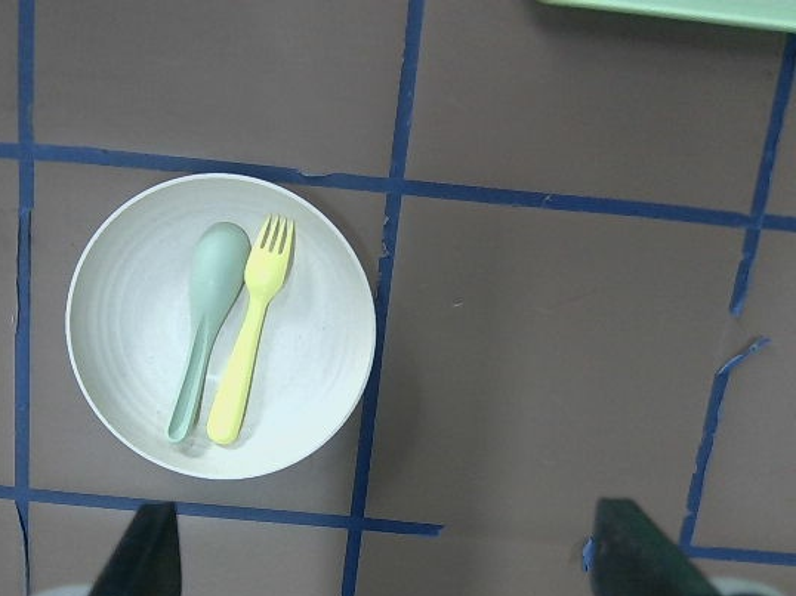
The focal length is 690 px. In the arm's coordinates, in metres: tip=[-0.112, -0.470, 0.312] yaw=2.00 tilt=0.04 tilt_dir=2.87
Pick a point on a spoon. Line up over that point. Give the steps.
Spoon: at (222, 252)
Spot straight below the gripper: (350, 332)
Error right in the image ≈ -0.081 m
Error up in the image ≈ 0.052 m
Image right, in the arm's axes = (cos(yaw), sin(yaw)) = (cos(2.00), sin(2.00)) = (-0.416, 0.909)
Image up, in the arm's axes = (-sin(yaw), cos(yaw)) = (-0.909, -0.416)
Move = error right * image right + error up * image up = -0.081 * (-0.416, 0.909) + 0.052 * (-0.909, -0.416) = (-0.014, -0.095) m
Goal = tip + move = (-0.112, -0.470) + (-0.014, -0.095) = (-0.126, -0.565) m
Length of the move = sqrt((-0.014)^2 + (-0.095)^2) = 0.096 m
Lined up already (within 0.02 m)? 0.096 >= 0.02, so no
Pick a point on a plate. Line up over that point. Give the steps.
Plate: at (126, 303)
Spot straight below the gripper: (350, 332)
Error right in the image ≈ -0.146 m
Error up in the image ≈ 0.020 m
Image right, in the arm's axes = (cos(yaw), sin(yaw)) = (cos(2.00), sin(2.00)) = (-0.416, 0.909)
Image up, in the arm's axes = (-sin(yaw), cos(yaw)) = (-0.909, -0.416)
Move = error right * image right + error up * image up = -0.146 * (-0.416, 0.909) + 0.020 * (-0.909, -0.416) = (0.043, -0.141) m
Goal = tip + move = (-0.112, -0.470) + (0.043, -0.141) = (-0.069, -0.611) m
Length of the move = sqrt(0.043^2 + (-0.141)^2) = 0.147 m
Lined up already (within 0.02 m)? 0.147 >= 0.02, so no
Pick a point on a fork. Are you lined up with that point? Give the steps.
Fork: at (265, 272)
Spot straight below the gripper: (350, 332)
Error right in the image ≈ -0.053 m
Error up in the image ≈ 0.040 m
Image right, in the arm's axes = (cos(yaw), sin(yaw)) = (cos(2.00), sin(2.00)) = (-0.416, 0.909)
Image up, in the arm's axes = (-sin(yaw), cos(yaw)) = (-0.909, -0.416)
Move = error right * image right + error up * image up = -0.053 * (-0.416, 0.909) + 0.040 * (-0.909, -0.416) = (-0.014, -0.065) m
Goal = tip + move = (-0.112, -0.470) + (-0.014, -0.065) = (-0.126, -0.535) m
Length of the move = sqrt((-0.014)^2 + (-0.065)^2) = 0.066 m
Lined up (within 0.02 m)? 0.066 >= 0.02, so no
